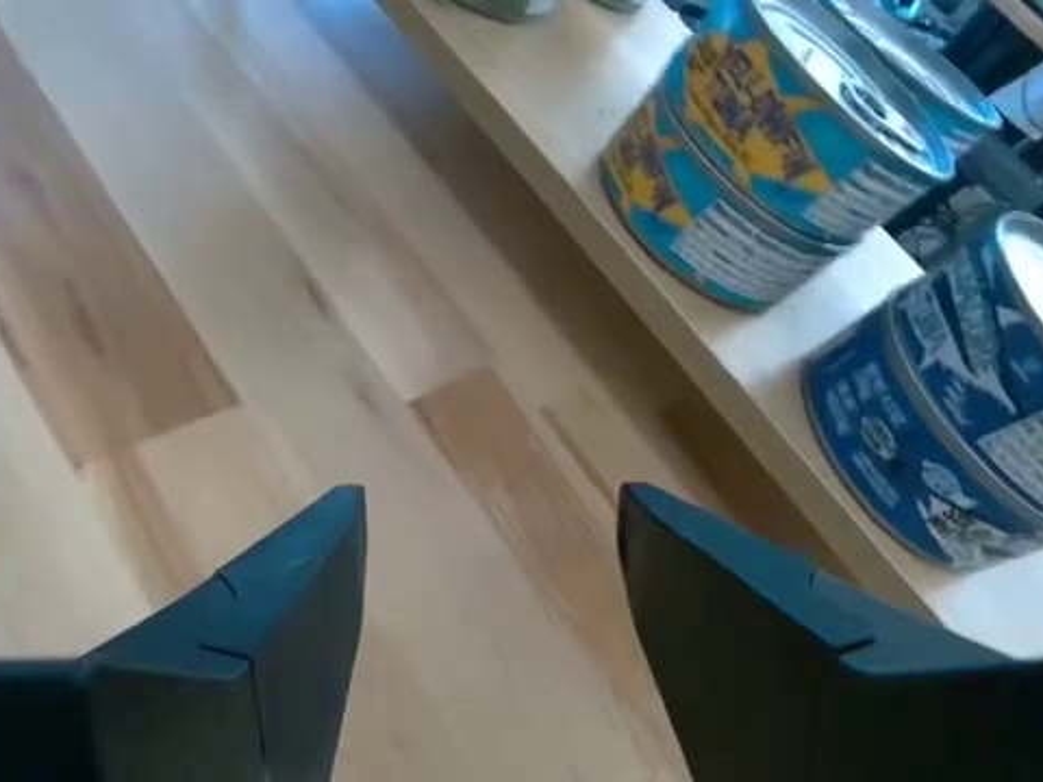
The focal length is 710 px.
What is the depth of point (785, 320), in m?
0.246
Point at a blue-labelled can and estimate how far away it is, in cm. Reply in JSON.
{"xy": [709, 235], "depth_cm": 21.3}
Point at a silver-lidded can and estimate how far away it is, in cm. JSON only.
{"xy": [959, 109], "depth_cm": 24.2}
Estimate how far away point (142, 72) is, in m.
0.234
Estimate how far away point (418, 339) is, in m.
0.225
